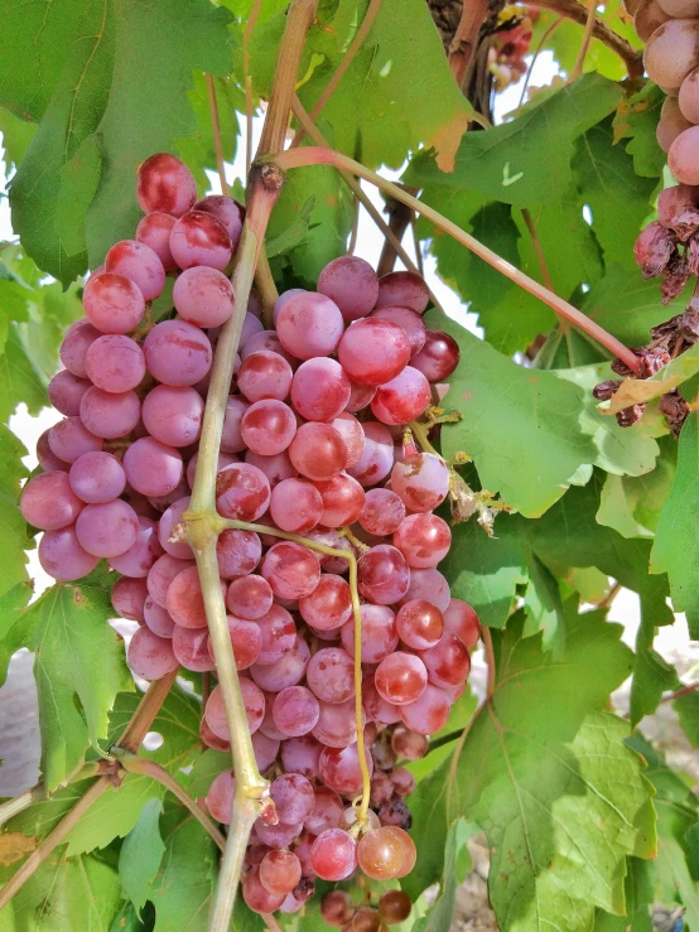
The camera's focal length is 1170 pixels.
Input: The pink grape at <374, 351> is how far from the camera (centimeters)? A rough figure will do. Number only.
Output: 34
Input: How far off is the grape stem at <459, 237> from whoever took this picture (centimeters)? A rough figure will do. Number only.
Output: 37
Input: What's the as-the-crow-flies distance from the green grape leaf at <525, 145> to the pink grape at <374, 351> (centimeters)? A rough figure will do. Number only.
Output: 15
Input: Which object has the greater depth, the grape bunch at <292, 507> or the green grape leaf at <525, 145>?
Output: green grape leaf
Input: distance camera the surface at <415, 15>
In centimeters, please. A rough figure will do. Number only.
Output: 38
